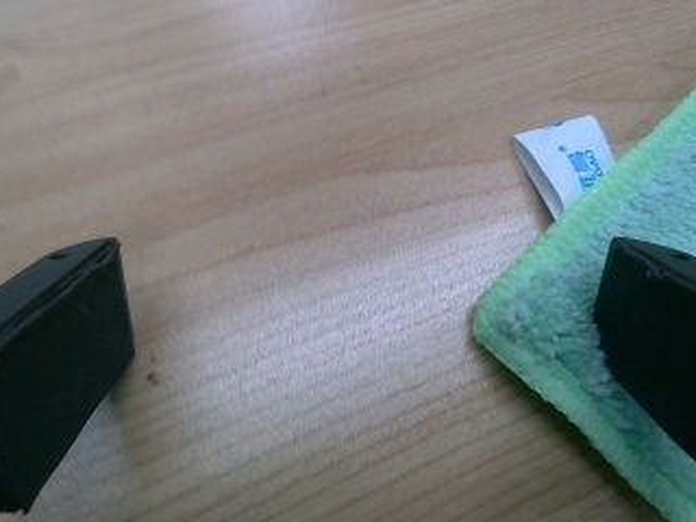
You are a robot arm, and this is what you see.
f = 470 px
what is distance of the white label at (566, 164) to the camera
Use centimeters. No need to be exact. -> 12
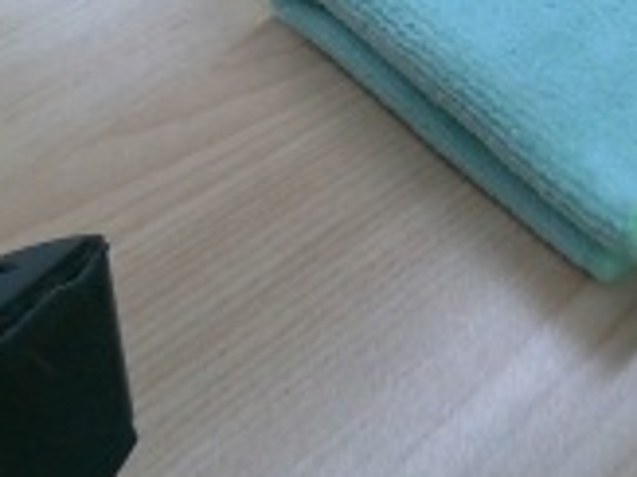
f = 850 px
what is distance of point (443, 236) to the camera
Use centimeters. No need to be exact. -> 18
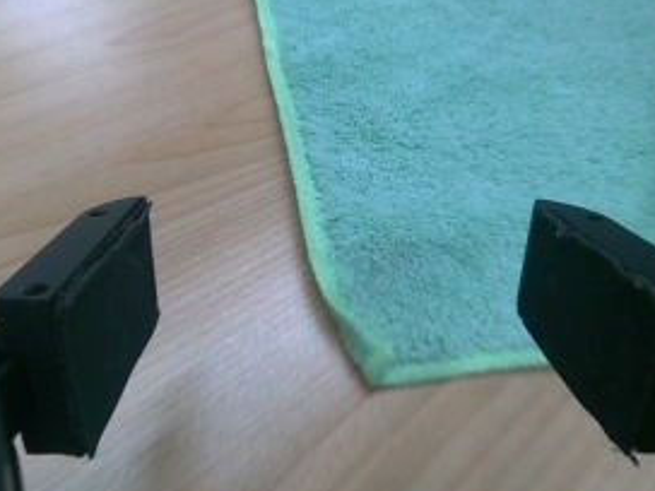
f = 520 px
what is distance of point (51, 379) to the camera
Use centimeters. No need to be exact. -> 6
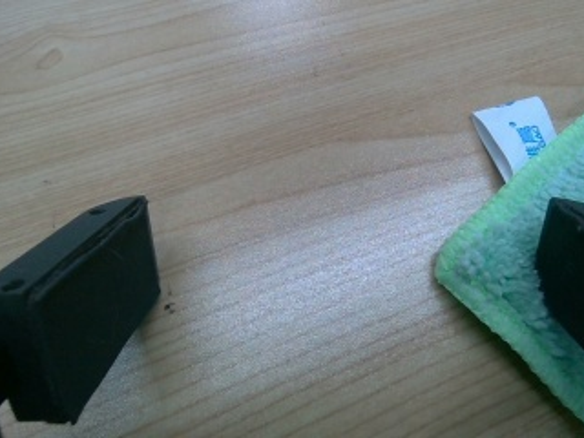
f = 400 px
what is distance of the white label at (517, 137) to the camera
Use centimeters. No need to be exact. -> 11
